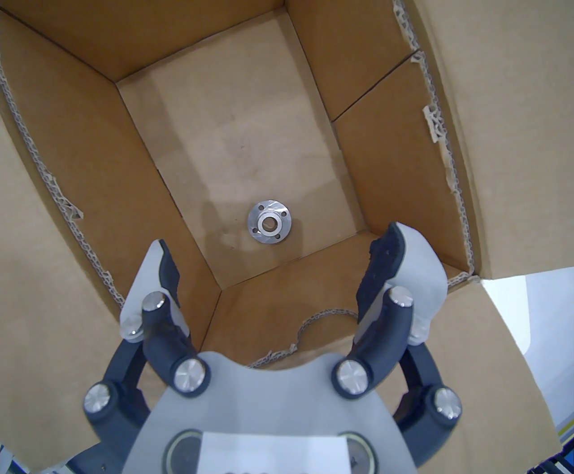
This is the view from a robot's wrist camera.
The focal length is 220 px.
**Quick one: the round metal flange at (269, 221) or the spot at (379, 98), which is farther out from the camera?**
the round metal flange at (269, 221)

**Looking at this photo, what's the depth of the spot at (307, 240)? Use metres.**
0.289 m

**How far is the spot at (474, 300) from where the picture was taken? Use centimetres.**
13.8 cm

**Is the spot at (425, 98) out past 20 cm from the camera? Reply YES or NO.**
NO

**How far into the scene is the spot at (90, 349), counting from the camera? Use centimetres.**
12.6 cm

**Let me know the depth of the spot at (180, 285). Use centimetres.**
20.8 cm

